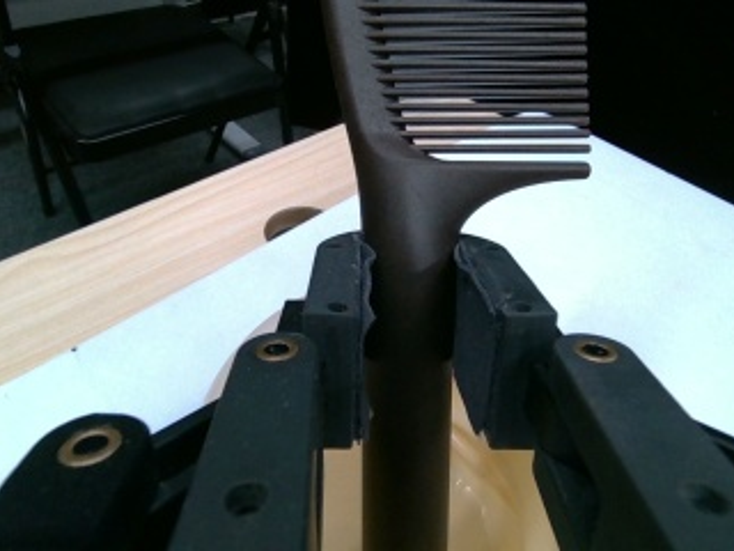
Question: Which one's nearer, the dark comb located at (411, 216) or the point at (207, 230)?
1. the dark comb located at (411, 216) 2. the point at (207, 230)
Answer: 1

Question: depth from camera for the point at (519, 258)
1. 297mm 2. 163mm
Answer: 1

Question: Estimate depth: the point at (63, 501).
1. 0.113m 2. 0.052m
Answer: 2

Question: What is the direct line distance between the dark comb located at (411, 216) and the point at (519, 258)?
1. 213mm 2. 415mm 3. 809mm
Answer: 1

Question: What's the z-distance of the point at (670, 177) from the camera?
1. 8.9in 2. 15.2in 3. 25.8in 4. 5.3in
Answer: 2

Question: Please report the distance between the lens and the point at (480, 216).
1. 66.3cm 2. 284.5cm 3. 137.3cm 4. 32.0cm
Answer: 4

